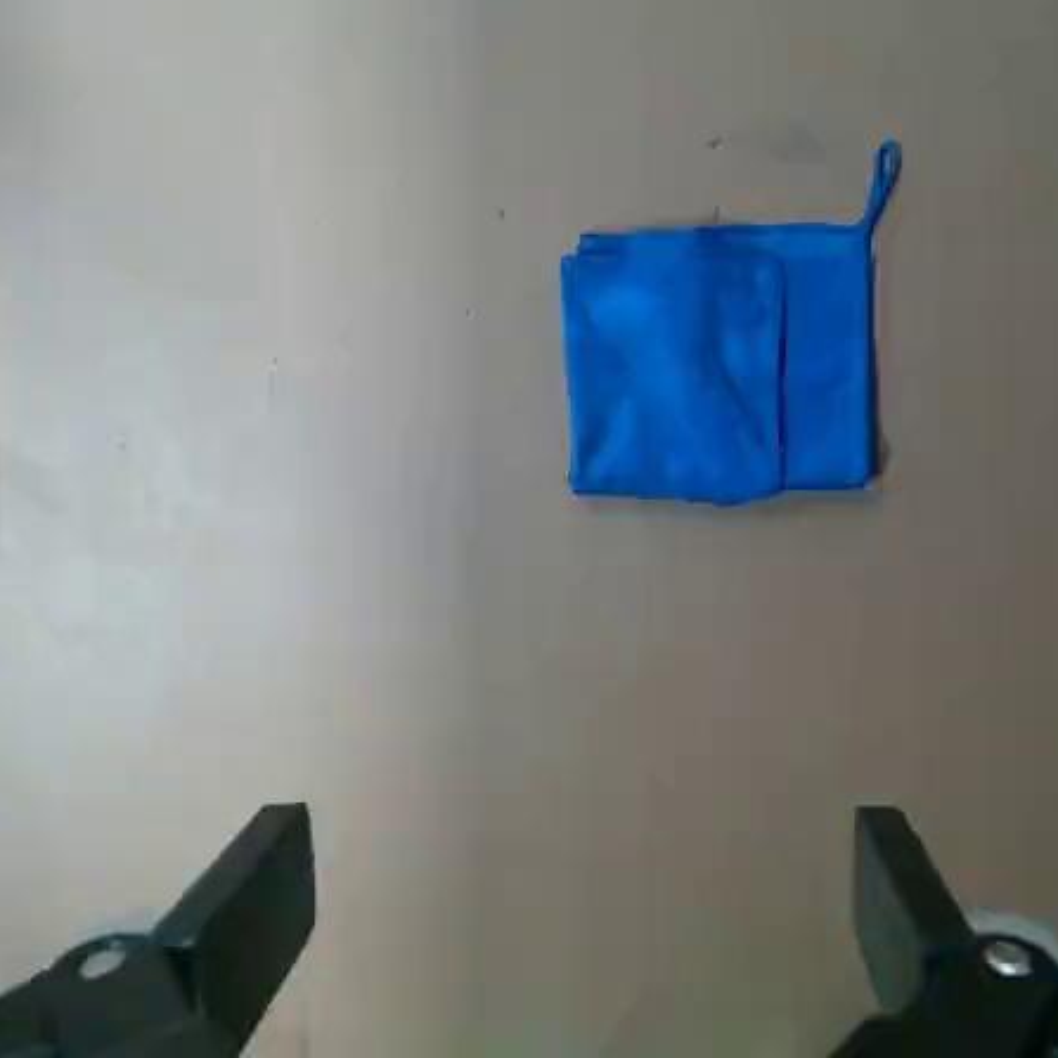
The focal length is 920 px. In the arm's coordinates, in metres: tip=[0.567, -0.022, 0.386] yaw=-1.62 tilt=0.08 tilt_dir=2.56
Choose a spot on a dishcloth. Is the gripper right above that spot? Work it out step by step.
Dishcloth: at (725, 363)
Spot straight below the gripper: (653, 470)
Gap right in the image ≈ 0.040 m
Gap up in the image ≈ 0.060 m
Image right, in the arm's axes = (cos(yaw), sin(yaw)) = (cos(-1.62), sin(-1.62)) = (-0.049, -0.999)
Image up, in the arm's axes = (-sin(yaw), cos(yaw)) = (0.999, -0.049)
Move = gap right * image right + gap up * image up = 0.040 * (-0.049, -0.999) + 0.060 * (0.999, -0.049) = (0.058, -0.043) m
Target = tip + move = (0.567, -0.022) + (0.058, -0.043) = (0.625, -0.065) m
Distance to move = sqrt(0.058^2 + (-0.043)^2) = 0.072 m
Lined up (within 0.02 m)? 0.072 >= 0.02, so no
